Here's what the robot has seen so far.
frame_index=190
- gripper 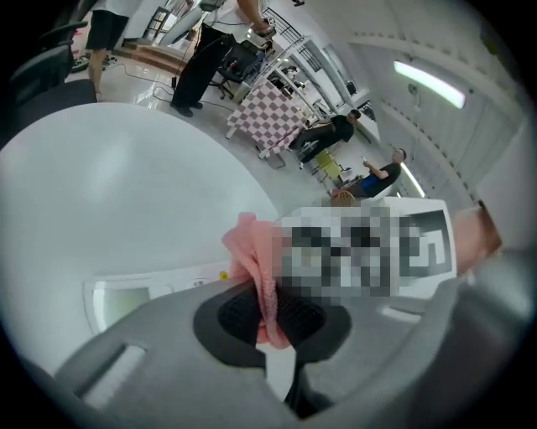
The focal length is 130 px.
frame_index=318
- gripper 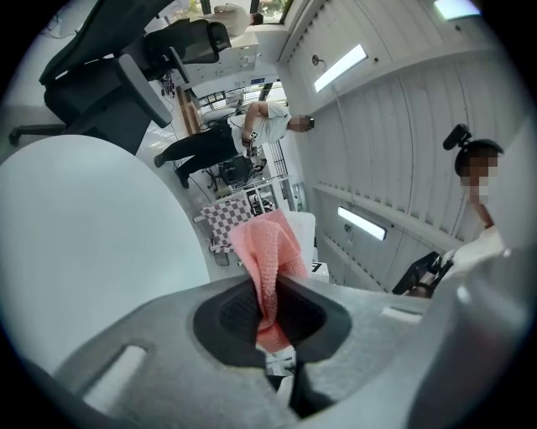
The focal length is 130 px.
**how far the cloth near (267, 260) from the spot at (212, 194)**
2.962 m.

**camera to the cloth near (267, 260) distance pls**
0.093 m.

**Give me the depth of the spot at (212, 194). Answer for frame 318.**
2.740 m.

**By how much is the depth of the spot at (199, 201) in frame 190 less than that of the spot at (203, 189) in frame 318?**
2.186 m.

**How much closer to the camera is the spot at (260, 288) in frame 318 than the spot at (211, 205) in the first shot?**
0.072 m.

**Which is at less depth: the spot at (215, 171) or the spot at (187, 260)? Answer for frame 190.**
The spot at (187, 260).

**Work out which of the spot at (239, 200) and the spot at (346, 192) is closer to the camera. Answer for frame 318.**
The spot at (239, 200).

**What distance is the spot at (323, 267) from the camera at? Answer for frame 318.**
0.241 m.

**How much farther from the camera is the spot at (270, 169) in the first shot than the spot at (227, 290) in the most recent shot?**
1.635 m.

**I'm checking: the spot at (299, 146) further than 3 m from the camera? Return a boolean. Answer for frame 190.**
False

